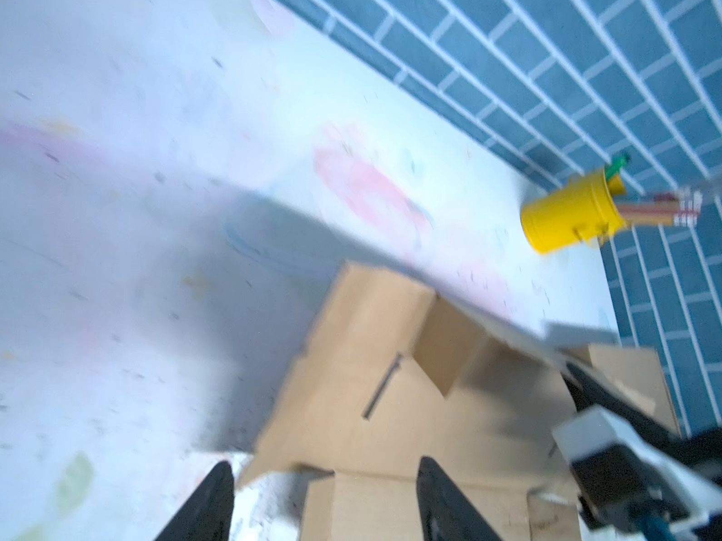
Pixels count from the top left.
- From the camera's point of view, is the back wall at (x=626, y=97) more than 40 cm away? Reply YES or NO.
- YES
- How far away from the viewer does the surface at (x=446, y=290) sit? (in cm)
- 40 cm
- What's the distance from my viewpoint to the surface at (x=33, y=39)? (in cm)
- 21 cm
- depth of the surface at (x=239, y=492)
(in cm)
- 20 cm
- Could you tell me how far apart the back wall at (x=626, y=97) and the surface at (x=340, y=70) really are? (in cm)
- 45 cm
